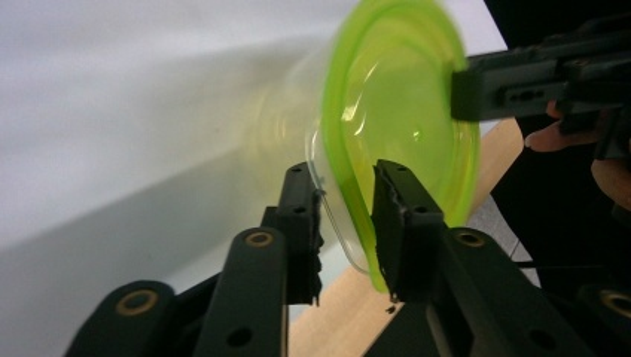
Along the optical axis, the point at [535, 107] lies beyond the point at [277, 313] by 8.9 centimeters.
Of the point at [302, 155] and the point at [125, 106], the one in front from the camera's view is the point at [125, 106].
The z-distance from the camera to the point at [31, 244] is 10.2 centimeters.
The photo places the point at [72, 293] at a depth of 10.5 centimeters.
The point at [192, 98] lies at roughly 14.5 centimeters from the camera.
